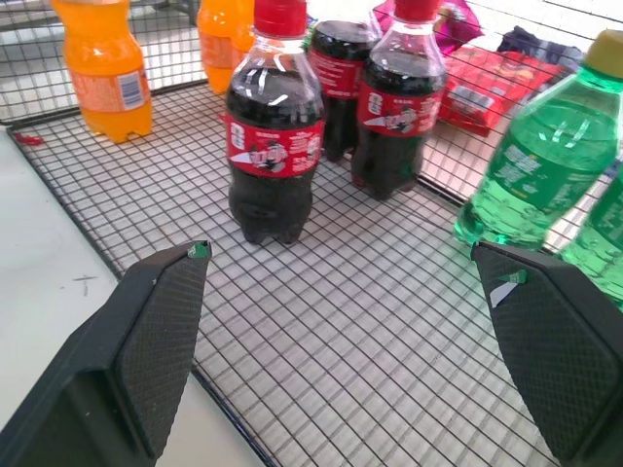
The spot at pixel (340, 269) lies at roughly 29.1cm from the camera.
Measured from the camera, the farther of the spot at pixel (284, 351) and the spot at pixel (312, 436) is the spot at pixel (284, 351).
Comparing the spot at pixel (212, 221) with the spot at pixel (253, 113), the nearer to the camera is the spot at pixel (253, 113).
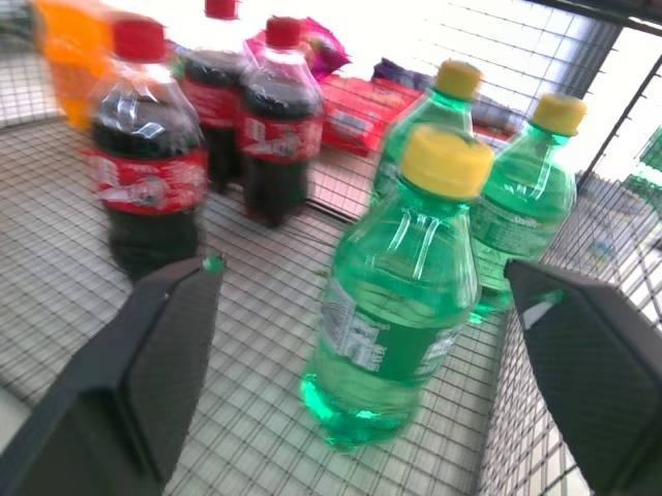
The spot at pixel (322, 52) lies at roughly 52.6cm from the camera.
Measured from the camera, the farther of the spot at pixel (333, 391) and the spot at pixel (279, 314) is the spot at pixel (279, 314).
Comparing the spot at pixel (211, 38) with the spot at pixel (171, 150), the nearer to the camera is the spot at pixel (171, 150).
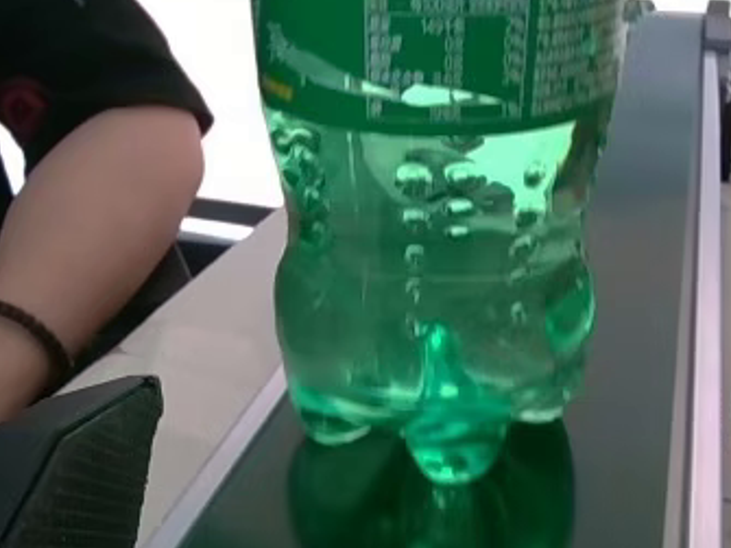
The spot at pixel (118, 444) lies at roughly 8.9cm from the camera.
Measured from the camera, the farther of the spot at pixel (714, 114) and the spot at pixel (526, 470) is the spot at pixel (714, 114).
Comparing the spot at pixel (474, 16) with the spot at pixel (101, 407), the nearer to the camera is the spot at pixel (101, 407).
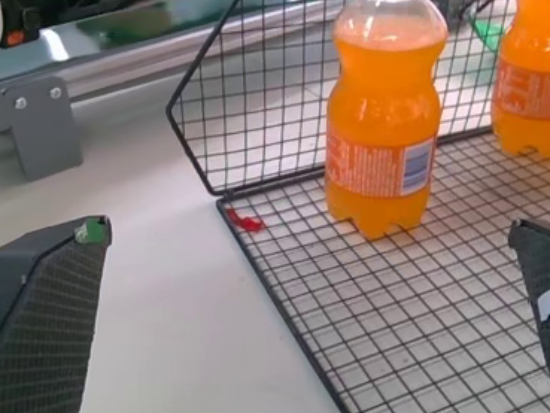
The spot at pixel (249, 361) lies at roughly 27.8cm from the camera.
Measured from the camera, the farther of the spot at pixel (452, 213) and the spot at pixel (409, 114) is the spot at pixel (452, 213).
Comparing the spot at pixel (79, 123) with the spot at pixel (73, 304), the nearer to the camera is the spot at pixel (73, 304).
